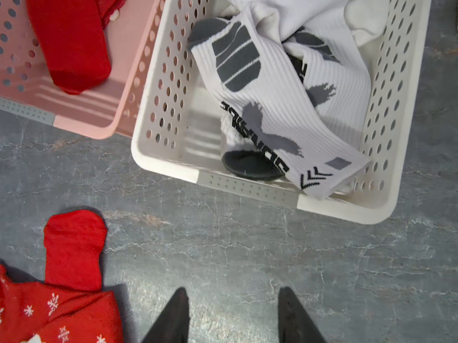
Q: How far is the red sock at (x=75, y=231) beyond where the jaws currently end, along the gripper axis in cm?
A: 16.6 centimeters
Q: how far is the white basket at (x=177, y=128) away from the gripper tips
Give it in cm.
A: 20.2 centimeters
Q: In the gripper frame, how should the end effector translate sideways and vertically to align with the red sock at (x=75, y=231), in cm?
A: 19.8 centimeters to the left, 10.8 centimeters down
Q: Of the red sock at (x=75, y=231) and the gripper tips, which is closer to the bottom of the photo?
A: the gripper tips
